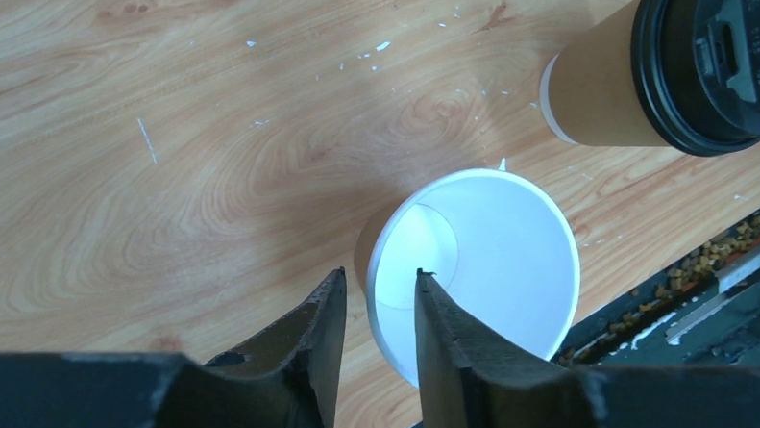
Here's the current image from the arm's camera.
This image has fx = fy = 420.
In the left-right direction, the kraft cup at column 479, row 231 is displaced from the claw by 5.1 centimeters right.
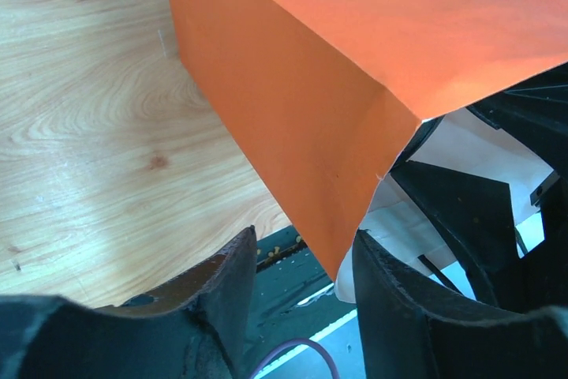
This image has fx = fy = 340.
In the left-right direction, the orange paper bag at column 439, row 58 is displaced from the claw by 4.1 centimeters right.
